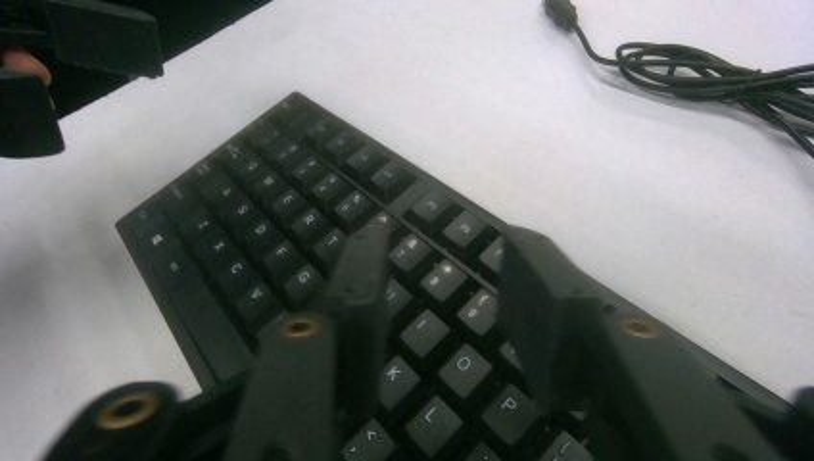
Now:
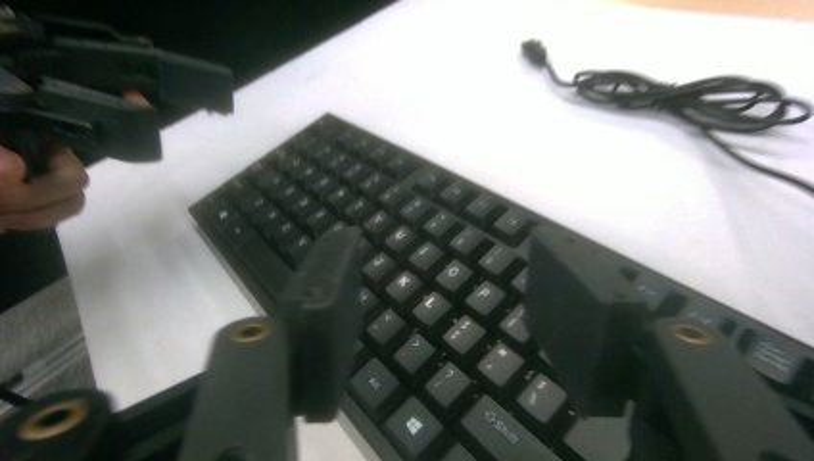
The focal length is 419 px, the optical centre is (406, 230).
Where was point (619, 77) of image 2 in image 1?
[679, 54]
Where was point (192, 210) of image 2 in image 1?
[120, 227]
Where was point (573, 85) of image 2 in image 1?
[614, 62]
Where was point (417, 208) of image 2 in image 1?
[412, 251]
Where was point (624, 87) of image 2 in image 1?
[686, 69]
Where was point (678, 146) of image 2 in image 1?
[761, 160]
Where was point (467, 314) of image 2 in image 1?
[483, 434]
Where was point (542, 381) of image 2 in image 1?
out of view
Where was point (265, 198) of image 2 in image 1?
[212, 218]
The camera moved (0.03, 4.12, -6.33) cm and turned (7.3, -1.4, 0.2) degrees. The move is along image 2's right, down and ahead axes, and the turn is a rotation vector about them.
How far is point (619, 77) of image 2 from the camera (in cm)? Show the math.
Match in image 1: (679, 54)
Lens distortion: small
Without the rotation = (679, 54) rotated by (-7.3, 1.4, -0.2) degrees = (681, 111)
Shift in x = 681 - 619 = 62 px
Pixels from centre = 681 - 406 = 275 px
Depth = (focal length * move right - pixels from centre * move ahead) / shift = (419 * 0.03 - 275 * (-6.33)) / 62 = (12.57 - (-1740.75)) / 62 = 1753.32 / 62 = 28.3 cm
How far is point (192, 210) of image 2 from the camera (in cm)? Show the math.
Match in image 1: (120, 227)
Lens distortion: small
Without the rotation = (120, 227) rotated by (-7.3, 1.4, -0.2) degrees = (133, 281)
Shift in y = 281 - 210 = 71 px
Pixels from centre = 281 - 230 = 51 px
Depth = (focal length * move down - pixels from centre * move ahead) / shift = (419 * 4.12 - 51 * (-6.33)) / 71 = (1726.28 - (-322.83)) / 71 = 2049.11 / 71 = 28.9 cm
